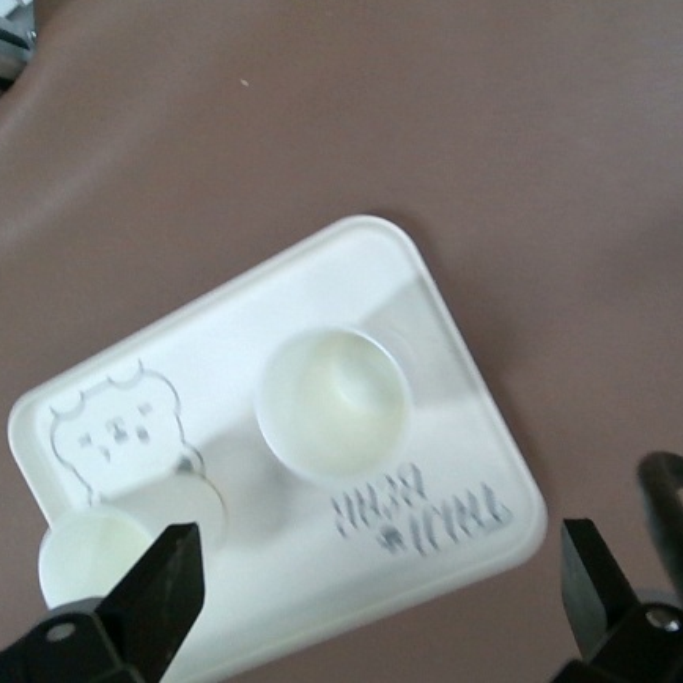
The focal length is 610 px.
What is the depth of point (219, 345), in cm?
38.3
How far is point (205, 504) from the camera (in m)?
0.380
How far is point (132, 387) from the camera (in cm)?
39.8
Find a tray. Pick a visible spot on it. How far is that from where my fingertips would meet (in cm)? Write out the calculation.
Where the fingertips would meet: pixel (380, 529), depth ≈ 16.4 cm
Tray: pixel (386, 265), depth ≈ 35.8 cm
Forward = object depth − fingertip depth = 35.8 − 16.4 = 19.4 cm
Right of the fingertips ≈ -0.9 cm
Down from the fingertips ≈ -8.5 cm
Distance = √(forward² + right² + down²) = √(19.4² + (-0.9)² + (-8.5)²) = 21.2 cm
